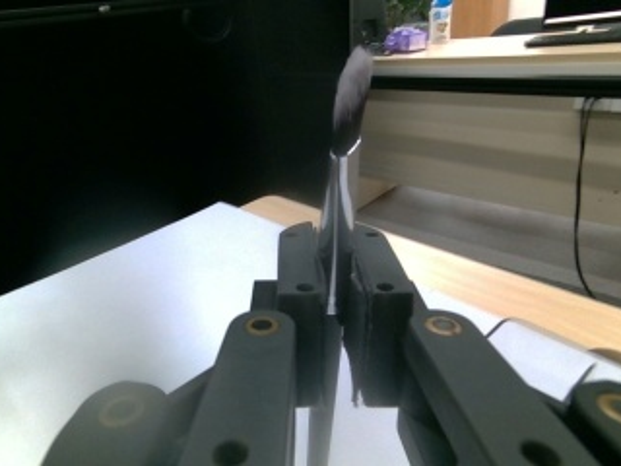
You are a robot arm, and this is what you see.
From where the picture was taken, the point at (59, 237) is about one hundred centimetres away.
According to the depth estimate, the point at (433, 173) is one hundred sixty-two centimetres from the camera.
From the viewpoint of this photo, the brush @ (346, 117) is nine centimetres away.
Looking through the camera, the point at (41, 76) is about ninety-one centimetres away.
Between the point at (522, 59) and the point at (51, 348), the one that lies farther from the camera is the point at (522, 59).
